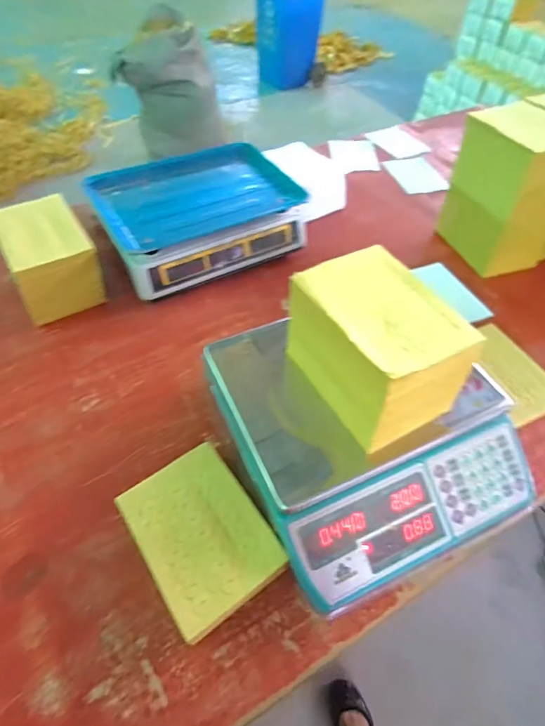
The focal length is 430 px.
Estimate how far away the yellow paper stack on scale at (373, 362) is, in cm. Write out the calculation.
Edge pixels: (318, 264), (441, 415)
Real span ≈ 20.9 cm
Span in pixels = sqrt((441 - 318)^2 + (415 - 264)^2) = 195 px
Depth = focal length * real span / span in pixels = 430 * 20.9 / 195 = 46.1 cm
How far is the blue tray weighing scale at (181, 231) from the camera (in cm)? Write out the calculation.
Edge pixels: (117, 251), (302, 187)
Real span ≈ 35.9 cm
Span in pixels = sqrt((302 - 117)^2 + (251 - 187)^2) = 196 px
Depth = focal length * real span / span in pixels = 430 * 35.9 / 196 = 78.8 cm
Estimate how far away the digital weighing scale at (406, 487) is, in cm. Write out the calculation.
Edge pixels: (278, 320), (413, 570)
Real span ≈ 34.1 cm
Span in pixels = sqrt((413 - 278)^2 + (570 - 320)^2) = 284 px
Depth = focal length * real span / span in pixels = 430 * 34.1 / 284 = 51.6 cm
